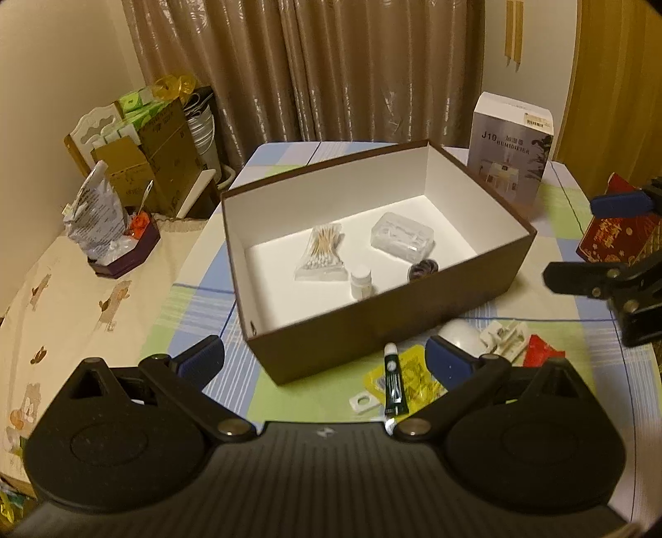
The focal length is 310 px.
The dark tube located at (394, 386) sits 30.5 centimeters from the camera.
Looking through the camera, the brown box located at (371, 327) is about 30.8 centimeters away.
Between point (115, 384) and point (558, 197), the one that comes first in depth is point (115, 384).
